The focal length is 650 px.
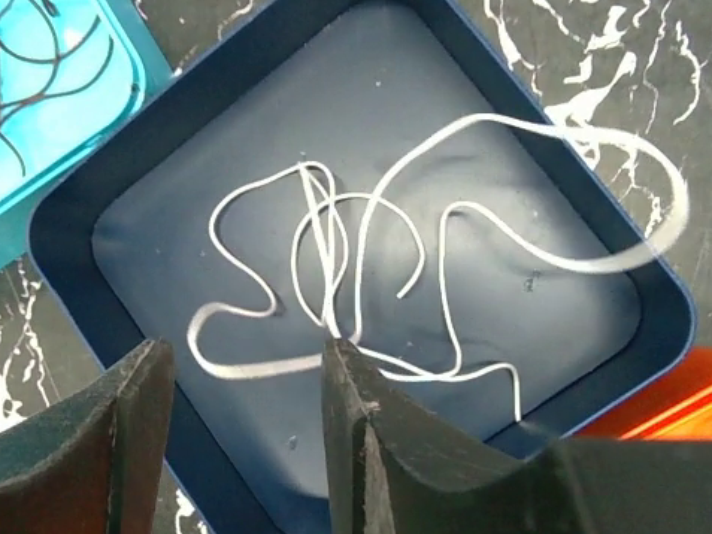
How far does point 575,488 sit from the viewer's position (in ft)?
0.12

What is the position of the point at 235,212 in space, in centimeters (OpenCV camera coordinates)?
(-5.5, -2.4, 28.9)

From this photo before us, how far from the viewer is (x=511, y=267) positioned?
0.913ft

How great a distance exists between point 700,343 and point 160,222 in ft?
0.77

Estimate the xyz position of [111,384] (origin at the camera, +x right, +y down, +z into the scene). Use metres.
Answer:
(-0.042, 0.020, 0.106)

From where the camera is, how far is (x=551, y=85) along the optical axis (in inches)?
11.01

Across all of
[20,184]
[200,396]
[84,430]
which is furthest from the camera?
[200,396]

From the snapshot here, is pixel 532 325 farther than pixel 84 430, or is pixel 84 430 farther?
pixel 532 325

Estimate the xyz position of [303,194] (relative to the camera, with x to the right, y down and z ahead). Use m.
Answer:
(-0.024, -0.032, 0.286)

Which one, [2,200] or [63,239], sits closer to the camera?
[2,200]

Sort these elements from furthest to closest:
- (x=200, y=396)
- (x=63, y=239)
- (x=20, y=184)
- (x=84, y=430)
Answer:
(x=200, y=396), (x=63, y=239), (x=20, y=184), (x=84, y=430)

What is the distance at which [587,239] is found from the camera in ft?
0.90

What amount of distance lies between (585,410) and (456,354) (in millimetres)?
61

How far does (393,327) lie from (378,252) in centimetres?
3.3

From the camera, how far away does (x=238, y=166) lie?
0.29 m

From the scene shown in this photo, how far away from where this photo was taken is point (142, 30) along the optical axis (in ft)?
0.91

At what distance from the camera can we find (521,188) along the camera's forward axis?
10.94 inches

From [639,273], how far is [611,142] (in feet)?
0.19

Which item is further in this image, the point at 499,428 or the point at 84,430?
the point at 499,428

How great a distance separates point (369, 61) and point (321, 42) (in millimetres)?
23

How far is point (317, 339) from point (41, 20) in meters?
0.20

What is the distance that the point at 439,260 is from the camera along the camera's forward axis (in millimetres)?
281

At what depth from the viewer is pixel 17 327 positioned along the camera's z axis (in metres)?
0.30
